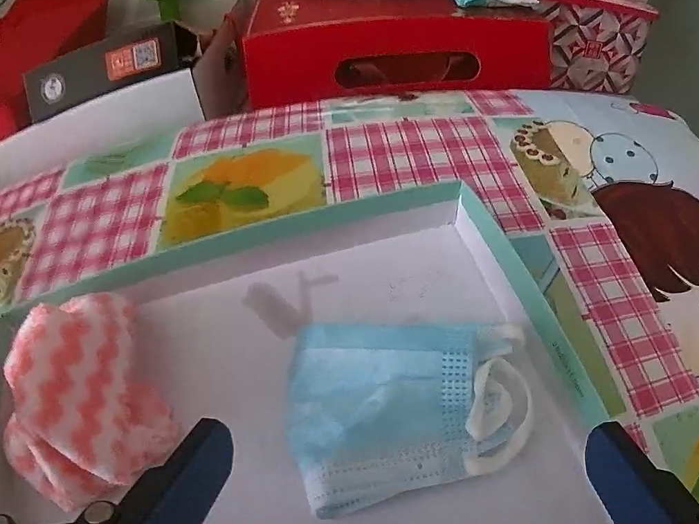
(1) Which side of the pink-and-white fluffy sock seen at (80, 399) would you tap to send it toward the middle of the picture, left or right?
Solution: left
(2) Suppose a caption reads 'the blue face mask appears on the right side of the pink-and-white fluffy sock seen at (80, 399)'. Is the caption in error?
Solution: no
